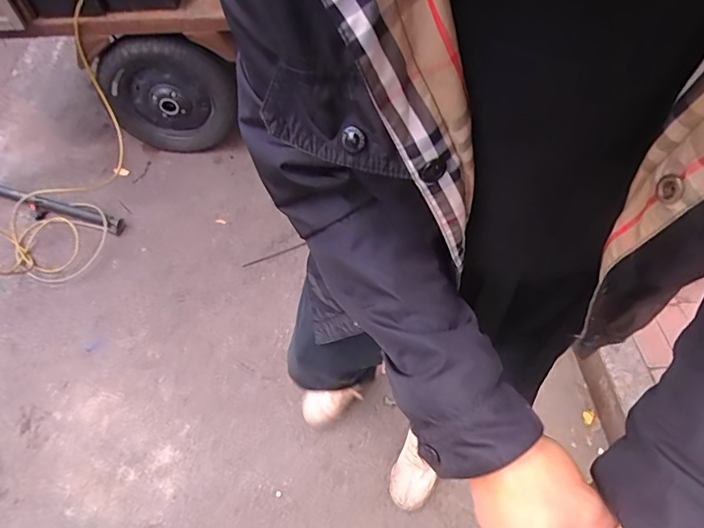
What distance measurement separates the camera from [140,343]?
4.491 ft

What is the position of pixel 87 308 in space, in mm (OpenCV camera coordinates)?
(-830, 139, 1404)

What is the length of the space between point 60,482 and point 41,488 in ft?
0.136

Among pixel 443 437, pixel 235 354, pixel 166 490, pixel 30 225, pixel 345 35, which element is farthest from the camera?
pixel 30 225

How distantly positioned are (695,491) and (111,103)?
6.106 ft

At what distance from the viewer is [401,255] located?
1.108 ft

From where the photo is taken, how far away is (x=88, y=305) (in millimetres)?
1412

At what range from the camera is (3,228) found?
1517 millimetres

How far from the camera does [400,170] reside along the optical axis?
0.853 feet

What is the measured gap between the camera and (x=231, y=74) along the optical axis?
1700 mm

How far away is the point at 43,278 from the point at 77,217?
262 mm

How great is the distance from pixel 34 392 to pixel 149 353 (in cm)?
30.4

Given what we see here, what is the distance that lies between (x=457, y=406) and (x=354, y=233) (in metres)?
0.144

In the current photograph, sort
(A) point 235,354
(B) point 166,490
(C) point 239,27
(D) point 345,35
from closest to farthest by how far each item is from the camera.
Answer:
(D) point 345,35
(C) point 239,27
(B) point 166,490
(A) point 235,354

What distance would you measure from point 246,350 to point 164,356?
0.804 feet

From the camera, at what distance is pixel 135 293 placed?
57.35 inches

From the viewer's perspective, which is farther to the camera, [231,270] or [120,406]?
[231,270]

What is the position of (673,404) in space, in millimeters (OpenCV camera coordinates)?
(217, 94, 301)

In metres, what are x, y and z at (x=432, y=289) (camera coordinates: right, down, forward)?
(0.061, 0.020, 0.340)

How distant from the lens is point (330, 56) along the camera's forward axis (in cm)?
23.2

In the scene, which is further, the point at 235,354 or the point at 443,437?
the point at 235,354

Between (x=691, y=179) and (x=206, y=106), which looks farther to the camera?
(x=206, y=106)

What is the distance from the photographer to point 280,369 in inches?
53.49
